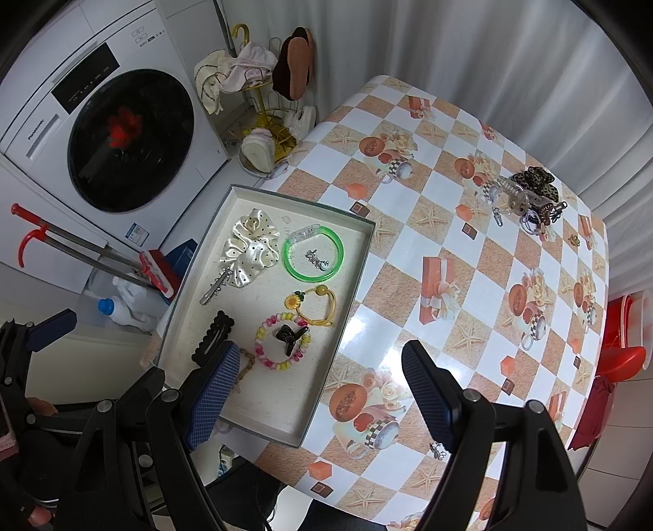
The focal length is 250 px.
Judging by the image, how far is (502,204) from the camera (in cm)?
34.6

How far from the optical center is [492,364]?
0.918 feet

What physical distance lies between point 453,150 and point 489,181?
89 millimetres

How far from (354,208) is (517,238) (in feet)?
0.952

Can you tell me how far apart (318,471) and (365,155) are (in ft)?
1.546

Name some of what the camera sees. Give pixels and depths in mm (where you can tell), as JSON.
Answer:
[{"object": "shallow grey-rimmed tray", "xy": [352, 286]}, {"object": "green bangle", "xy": [313, 257]}, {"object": "small silver charm", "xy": [439, 449]}, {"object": "cream dotted scrunchie", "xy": [249, 249], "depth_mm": 288}, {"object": "red stool", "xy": [625, 360]}]

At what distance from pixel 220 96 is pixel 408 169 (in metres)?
0.709

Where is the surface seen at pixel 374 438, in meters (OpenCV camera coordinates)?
(0.069, 0.201, 0.265)

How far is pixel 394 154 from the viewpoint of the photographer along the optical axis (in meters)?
0.373

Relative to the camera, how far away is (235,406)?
0.279 metres

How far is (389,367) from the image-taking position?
0.290 meters

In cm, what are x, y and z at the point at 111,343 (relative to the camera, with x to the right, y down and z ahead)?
(-65.6, 20.4, 56.7)

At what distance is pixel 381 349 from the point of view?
296mm

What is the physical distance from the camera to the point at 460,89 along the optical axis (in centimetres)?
51.1

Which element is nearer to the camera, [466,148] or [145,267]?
[466,148]

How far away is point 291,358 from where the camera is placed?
11.55 inches

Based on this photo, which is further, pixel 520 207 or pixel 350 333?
pixel 520 207

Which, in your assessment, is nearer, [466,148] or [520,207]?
[520,207]
